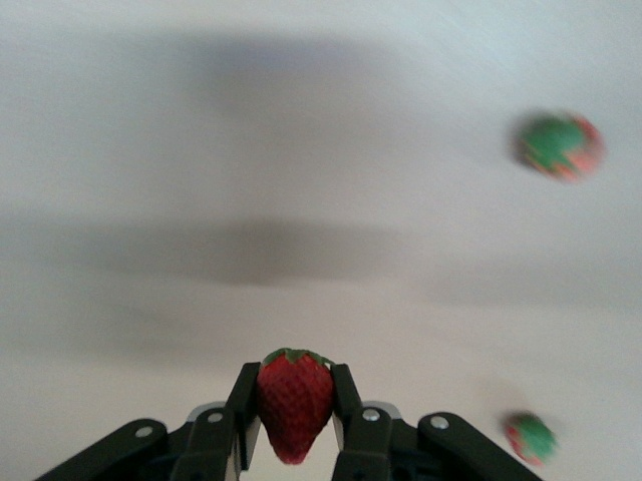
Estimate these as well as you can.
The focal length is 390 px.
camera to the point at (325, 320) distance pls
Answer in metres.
0.274 m.
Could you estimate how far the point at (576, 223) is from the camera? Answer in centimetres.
22.8 cm.
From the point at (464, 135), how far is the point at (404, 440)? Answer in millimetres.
162 mm.
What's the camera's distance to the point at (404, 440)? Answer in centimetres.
11.0 cm.
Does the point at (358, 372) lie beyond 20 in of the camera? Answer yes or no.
No.
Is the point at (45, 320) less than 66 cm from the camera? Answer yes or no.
Yes.
